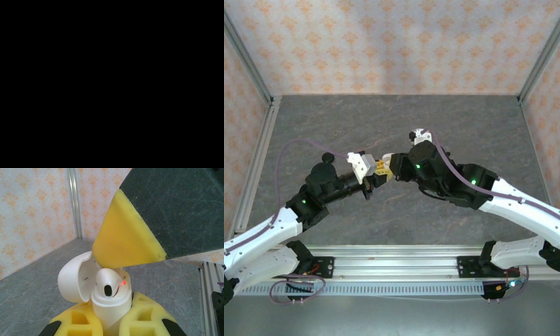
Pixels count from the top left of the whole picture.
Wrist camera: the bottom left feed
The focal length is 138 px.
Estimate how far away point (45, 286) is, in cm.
51.2
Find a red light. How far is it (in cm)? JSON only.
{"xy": [124, 283], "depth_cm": 7.4}
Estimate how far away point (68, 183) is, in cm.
76.9
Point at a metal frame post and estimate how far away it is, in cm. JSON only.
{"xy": [75, 202], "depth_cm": 82.2}
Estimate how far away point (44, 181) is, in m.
0.643
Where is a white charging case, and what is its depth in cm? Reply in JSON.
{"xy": [111, 308], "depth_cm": 6.2}
